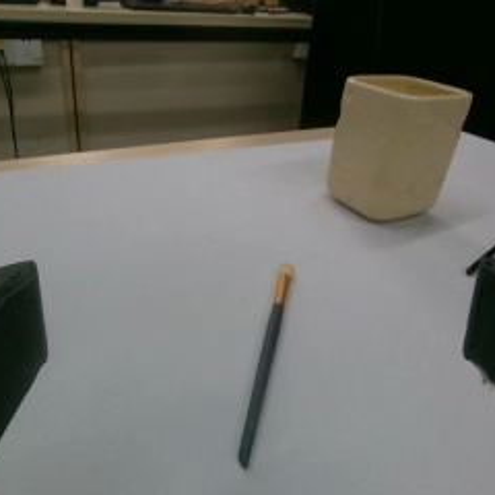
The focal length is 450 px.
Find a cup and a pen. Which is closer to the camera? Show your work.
Cup: pixel (403, 112), depth ~ 34.3 cm
Pen: pixel (287, 273), depth ~ 30.4 cm
Comparison: 30.4 < 34.3
Closer to the camera: pen
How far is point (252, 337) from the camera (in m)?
0.26
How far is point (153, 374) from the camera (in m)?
0.23
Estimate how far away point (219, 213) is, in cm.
39.1
